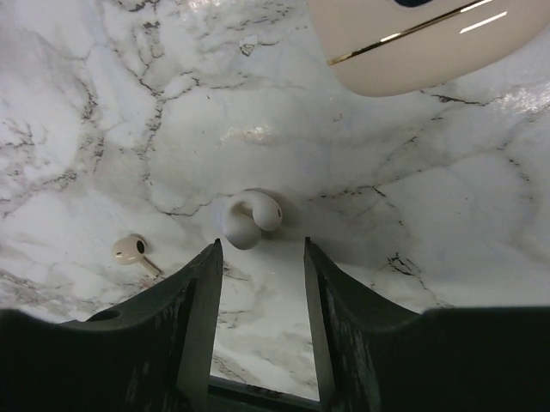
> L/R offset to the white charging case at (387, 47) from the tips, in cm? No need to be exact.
That's 3 centimeters to the right.
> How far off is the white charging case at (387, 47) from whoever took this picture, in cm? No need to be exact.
Looks like 8 centimeters.
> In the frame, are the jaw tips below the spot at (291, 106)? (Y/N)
Y.
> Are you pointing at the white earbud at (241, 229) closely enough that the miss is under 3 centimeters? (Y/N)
Y
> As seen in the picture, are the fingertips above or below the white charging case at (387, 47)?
The fingertips appear below the white charging case at (387, 47) in the picture.
